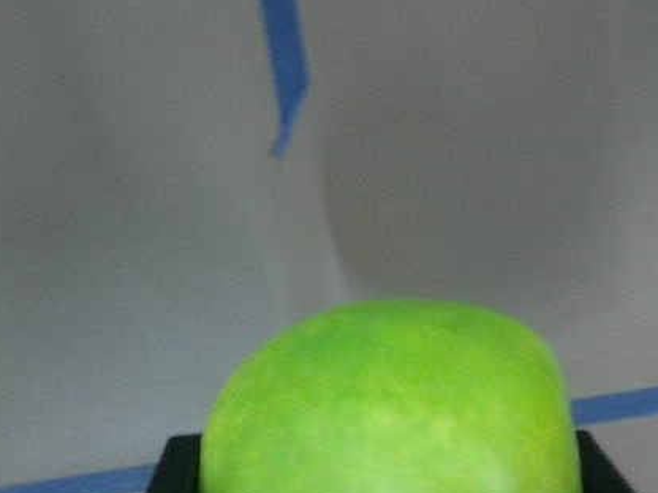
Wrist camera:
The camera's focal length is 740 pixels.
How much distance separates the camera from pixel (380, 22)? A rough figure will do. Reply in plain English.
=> The camera is 20 centimeters from pixel (380, 22).
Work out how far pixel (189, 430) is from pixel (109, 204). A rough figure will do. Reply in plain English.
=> I get 8 centimeters.
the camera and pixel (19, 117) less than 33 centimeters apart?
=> Yes
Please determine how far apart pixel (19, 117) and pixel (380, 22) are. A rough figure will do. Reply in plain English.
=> Best guess: 11 centimeters.
